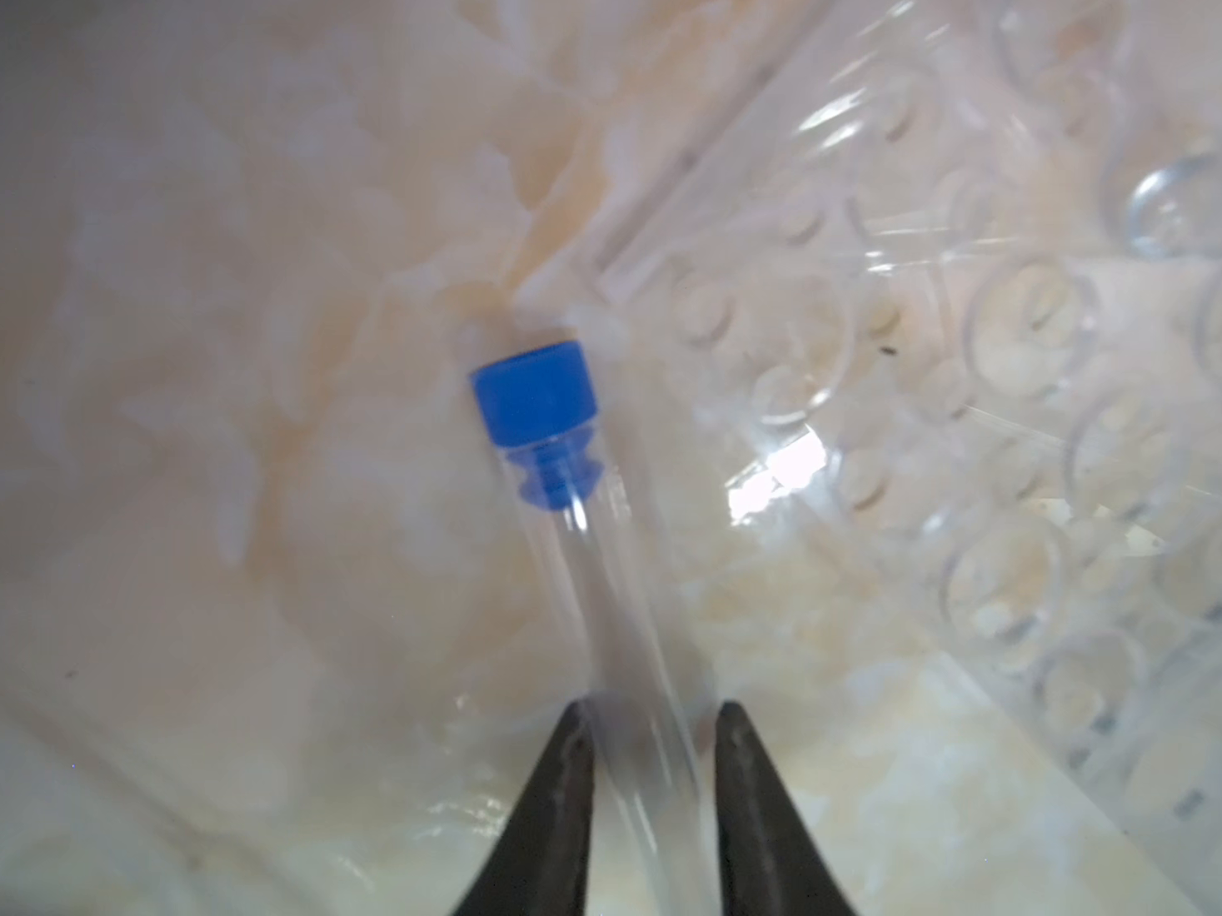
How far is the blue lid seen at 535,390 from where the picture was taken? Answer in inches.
3.2

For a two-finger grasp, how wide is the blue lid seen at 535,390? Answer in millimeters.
16

